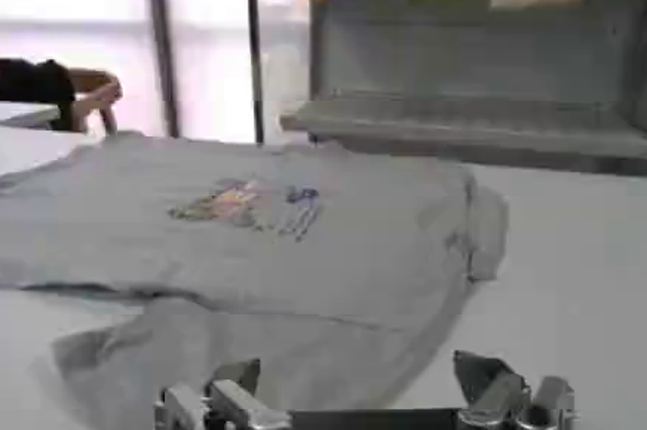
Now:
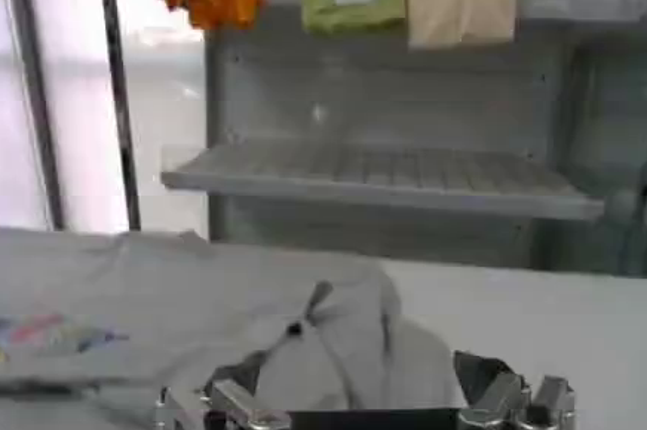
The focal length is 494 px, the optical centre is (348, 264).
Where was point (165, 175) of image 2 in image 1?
[282, 119]
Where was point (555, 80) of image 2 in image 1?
[627, 33]
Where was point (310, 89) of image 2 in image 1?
[401, 47]
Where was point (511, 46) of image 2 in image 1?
[581, 4]
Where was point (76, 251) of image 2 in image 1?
[260, 155]
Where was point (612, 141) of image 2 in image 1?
out of view
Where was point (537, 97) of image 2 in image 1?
[609, 49]
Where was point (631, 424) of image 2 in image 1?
[610, 234]
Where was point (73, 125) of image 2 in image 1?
[194, 84]
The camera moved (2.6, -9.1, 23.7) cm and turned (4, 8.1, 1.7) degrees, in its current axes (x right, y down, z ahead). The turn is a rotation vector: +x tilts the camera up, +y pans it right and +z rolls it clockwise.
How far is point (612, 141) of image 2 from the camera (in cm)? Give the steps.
In image 1: out of view, so can't triangulate
Depth ≈ 120.3 cm
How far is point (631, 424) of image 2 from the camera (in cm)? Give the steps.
In image 1: (610, 234)
Lens distortion: small
Without the rotation = (610, 234) rotated by (-4, -8.1, -1.7) degrees = (525, 263)
Shift in y = 263 − 424 = -161 px
Pixels from centre = 263 − 264 = -1 px
Depth = (focal length × move down − pixels from centre × move ahead) / shift = (494 × (-9.1) − (-1) × 23.7) / (-161) = (-4495.4 − (-23.7)) / (-161) = -4471.7 / (-161) = 27.8 cm
